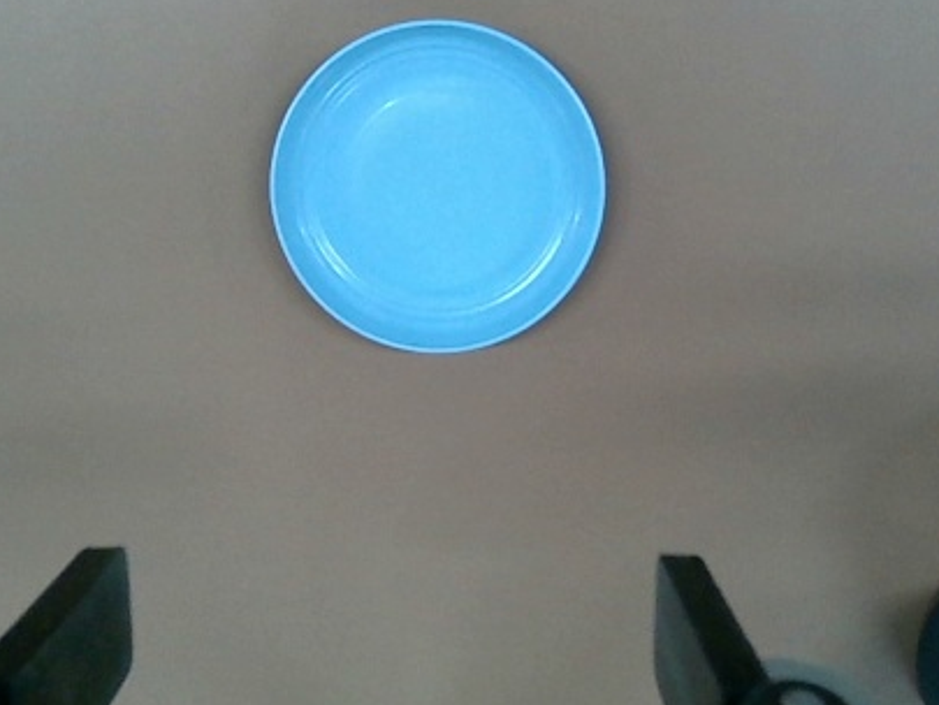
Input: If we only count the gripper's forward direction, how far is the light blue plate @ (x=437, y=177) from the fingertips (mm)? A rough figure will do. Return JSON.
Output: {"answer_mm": 395}
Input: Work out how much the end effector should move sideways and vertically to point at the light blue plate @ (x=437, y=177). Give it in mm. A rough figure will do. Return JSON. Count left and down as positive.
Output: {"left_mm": 0, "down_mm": -58}
